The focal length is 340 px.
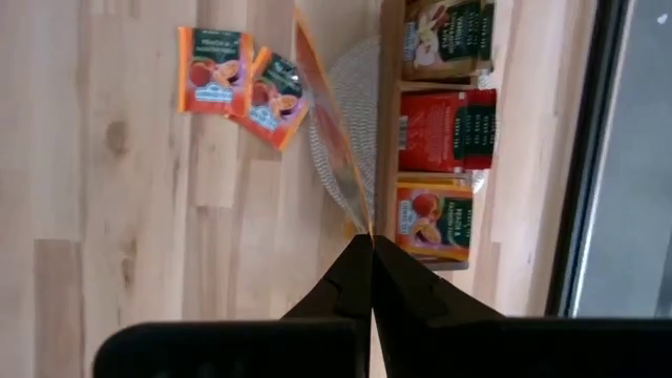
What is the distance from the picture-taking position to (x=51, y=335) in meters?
0.326

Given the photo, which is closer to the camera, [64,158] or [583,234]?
[64,158]

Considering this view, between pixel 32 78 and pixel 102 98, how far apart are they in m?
0.058

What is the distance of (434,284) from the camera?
2.79 inches

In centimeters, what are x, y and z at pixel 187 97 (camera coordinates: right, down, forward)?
(-14.3, -8.5, 31.2)

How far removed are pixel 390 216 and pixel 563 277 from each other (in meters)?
0.239

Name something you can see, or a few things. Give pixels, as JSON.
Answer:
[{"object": "pale round mesh mat", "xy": [352, 105]}]

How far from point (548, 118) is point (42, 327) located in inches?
21.93

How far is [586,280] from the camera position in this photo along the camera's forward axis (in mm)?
402

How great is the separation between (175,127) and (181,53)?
0.222ft

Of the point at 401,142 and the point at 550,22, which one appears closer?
the point at 401,142

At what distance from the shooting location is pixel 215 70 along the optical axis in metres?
0.312

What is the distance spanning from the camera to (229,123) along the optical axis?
0.325 meters

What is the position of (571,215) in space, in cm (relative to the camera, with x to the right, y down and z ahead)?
(25.7, 3.0, 37.7)

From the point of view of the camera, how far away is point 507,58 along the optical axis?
0.355 m

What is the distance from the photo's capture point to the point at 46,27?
0.293 m

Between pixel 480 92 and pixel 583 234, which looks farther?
pixel 583 234

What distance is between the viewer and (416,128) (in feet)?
0.985
